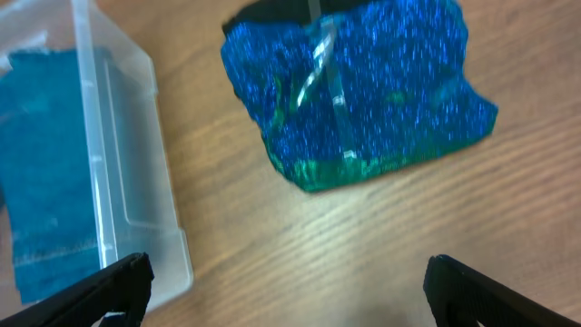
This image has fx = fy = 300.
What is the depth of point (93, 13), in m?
0.331
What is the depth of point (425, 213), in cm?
30.2
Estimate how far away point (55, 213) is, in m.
0.351
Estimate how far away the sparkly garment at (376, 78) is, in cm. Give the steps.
Physical span ≈ 21.8 cm
Edge pixels: (250, 117), (465, 52)
Apparent span = √((465 − 250)² + (117 − 52)²) = 225 px
Depth = focal length × physical span ÷ apparent span = 300 × 21.8 ÷ 225 = 29.1 cm
